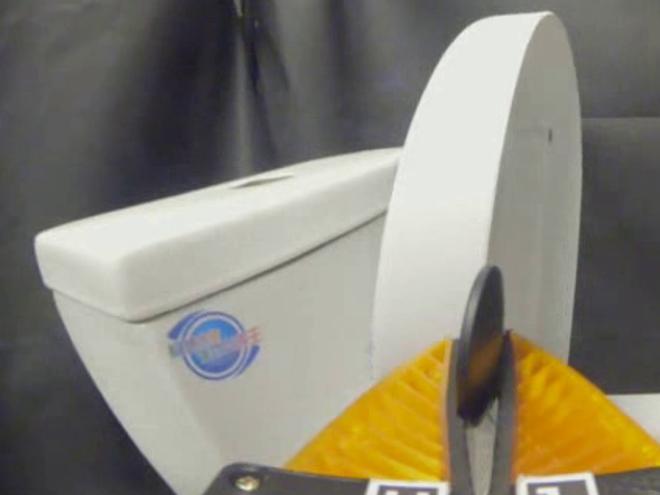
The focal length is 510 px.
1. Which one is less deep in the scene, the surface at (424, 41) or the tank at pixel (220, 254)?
The tank at pixel (220, 254)
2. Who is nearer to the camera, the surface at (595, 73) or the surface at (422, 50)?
The surface at (595, 73)
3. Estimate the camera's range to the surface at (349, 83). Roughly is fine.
About 29 inches
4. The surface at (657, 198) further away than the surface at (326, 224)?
Yes
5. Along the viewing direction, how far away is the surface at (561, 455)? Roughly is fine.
About 3 inches
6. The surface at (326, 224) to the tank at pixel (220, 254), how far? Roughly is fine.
About 3 inches
